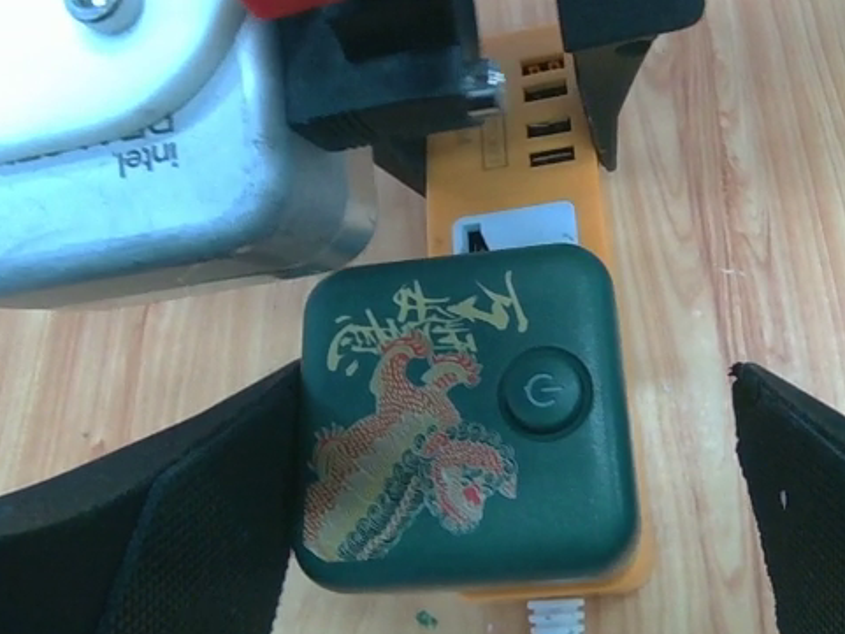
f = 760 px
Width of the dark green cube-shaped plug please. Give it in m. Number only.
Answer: 0.052
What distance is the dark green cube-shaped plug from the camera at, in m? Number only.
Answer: 0.114
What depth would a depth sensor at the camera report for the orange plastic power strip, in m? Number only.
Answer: 0.209
